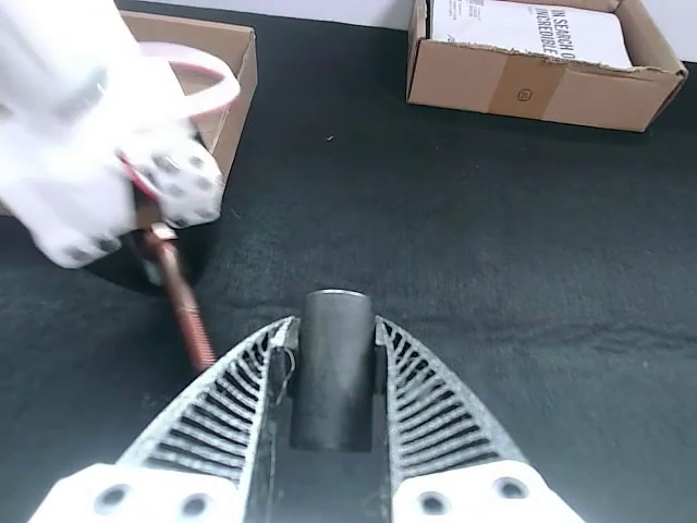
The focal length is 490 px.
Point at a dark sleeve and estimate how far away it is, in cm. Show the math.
Pixel: (332, 364)
Edges: (329, 450), (337, 290)
Apparent span = √((337 − 329)² + (450 − 290)²) = 160 px
Actual span ≈ 3.9 cm
Depth = focal length × actual span / apparent span = 490 × 3.9 / 160 = 11.9 cm
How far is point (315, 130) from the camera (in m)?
0.348
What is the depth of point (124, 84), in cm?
14.6
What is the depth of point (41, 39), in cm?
12.5
